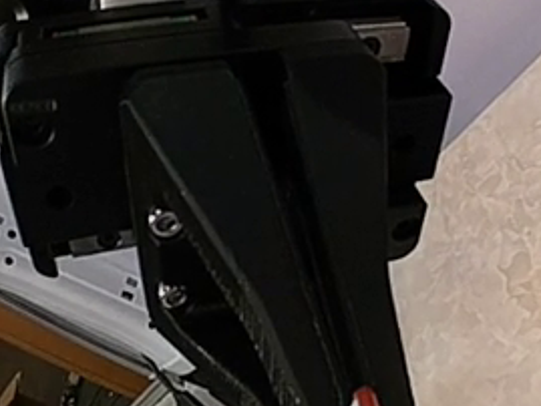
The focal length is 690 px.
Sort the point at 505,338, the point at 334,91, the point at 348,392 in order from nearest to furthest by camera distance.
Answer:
the point at 348,392 < the point at 334,91 < the point at 505,338

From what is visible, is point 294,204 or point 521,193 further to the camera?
point 521,193

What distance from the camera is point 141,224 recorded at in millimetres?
135

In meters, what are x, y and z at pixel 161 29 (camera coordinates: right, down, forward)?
(-0.021, -0.033, 0.129)

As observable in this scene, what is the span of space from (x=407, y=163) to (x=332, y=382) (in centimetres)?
7.8

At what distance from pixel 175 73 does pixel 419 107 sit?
6.3 centimetres

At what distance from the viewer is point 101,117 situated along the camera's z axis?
126 millimetres

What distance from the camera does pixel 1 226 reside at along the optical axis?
441mm

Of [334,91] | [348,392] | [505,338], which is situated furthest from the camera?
[505,338]

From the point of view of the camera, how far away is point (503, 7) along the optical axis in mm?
598

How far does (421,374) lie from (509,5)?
1.145ft

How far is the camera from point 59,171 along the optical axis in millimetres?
134

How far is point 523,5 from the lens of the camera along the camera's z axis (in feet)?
1.958

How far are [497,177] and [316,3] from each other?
444mm

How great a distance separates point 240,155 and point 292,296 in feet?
0.080

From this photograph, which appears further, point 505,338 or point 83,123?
point 505,338

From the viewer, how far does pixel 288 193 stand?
11.4cm

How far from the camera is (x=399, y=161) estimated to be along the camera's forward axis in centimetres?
16.0

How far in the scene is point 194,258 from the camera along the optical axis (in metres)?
0.133

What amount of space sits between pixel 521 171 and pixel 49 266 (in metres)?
0.448

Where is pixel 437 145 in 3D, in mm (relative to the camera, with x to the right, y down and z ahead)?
(41, -14, 163)

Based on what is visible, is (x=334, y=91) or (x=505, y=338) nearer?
(x=334, y=91)

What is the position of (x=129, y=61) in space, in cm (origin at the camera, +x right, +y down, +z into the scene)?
(-2.5, -2.5, 11.9)
